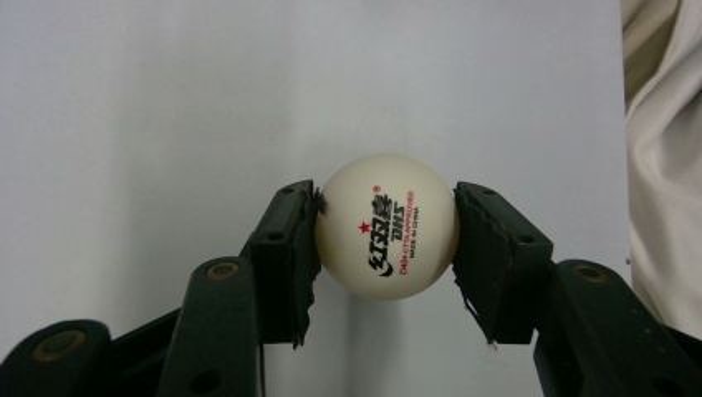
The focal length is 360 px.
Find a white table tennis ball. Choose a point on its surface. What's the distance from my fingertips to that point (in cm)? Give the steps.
Where the fingertips would meet: at (381, 222), depth ≈ 11.4 cm
White table tennis ball: at (386, 229), depth ≈ 7.6 cm
Forward = object depth − fingertip depth = 7.6 − 11.4 = -3.8 cm
Right of the fingertips ≈ -0.2 cm
Down from the fingertips ≈ -0.1 cm
Straight-line distance = √(forward² + right² + down²) = √((-3.8)² + (-0.2)² + (-0.1)²) = 3.8 cm
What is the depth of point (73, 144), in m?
0.142
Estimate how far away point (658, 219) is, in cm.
18.5
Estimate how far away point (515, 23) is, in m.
0.157
